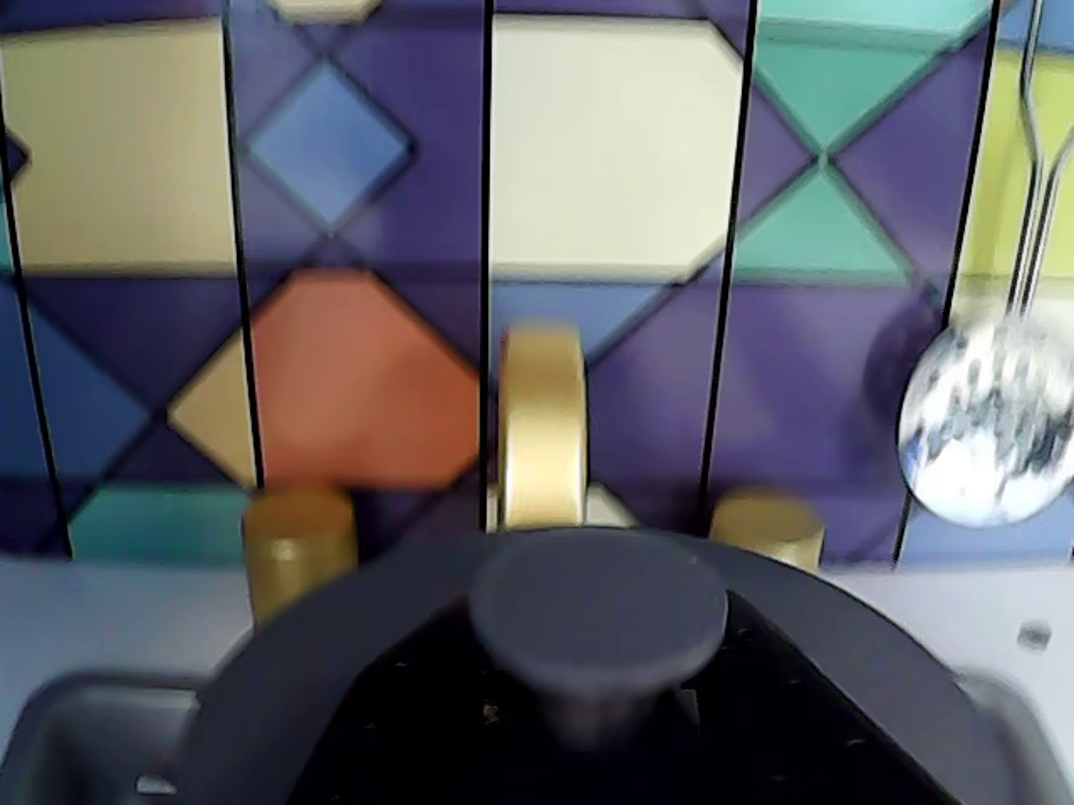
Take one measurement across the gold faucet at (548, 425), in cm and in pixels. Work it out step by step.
Actual span ≈ 1.5 cm
Edge pixels: (499, 425), (586, 425)
Span in the image = 586 - 499 = 87 px
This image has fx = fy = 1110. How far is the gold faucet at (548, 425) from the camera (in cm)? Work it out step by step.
Depth = focal length · actual span / span in the image = 1110 · 1.5 / 87 = 19.1 cm
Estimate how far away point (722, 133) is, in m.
0.245
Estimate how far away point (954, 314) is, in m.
0.270
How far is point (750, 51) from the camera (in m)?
0.236
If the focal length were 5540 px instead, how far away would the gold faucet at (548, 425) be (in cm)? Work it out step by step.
Depth = focal length · actual span / span in the image = 5540 · 1.5 / 87 = 95.5 cm
